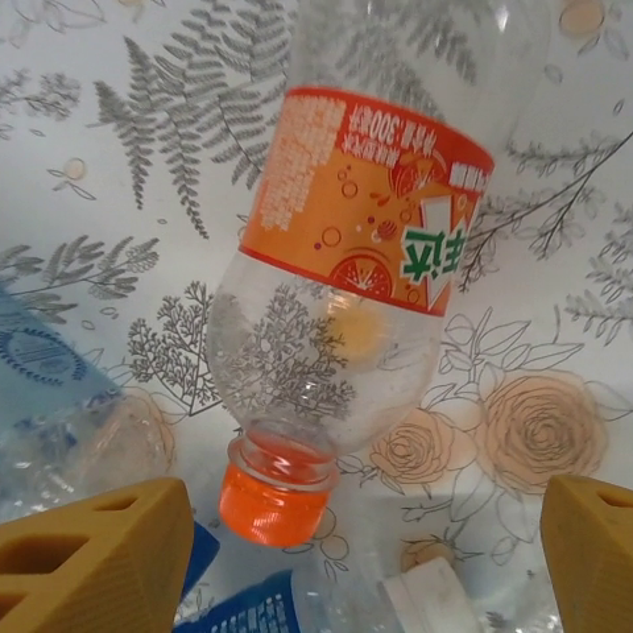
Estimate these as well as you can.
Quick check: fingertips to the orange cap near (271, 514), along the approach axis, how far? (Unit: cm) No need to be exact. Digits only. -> 3
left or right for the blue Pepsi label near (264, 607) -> left
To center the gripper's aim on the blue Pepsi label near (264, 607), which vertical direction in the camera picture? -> down
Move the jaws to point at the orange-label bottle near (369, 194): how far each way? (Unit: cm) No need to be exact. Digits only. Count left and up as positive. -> [+0, +5]
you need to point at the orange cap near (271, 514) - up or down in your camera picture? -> down
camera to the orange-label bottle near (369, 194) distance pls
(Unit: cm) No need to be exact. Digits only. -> 11
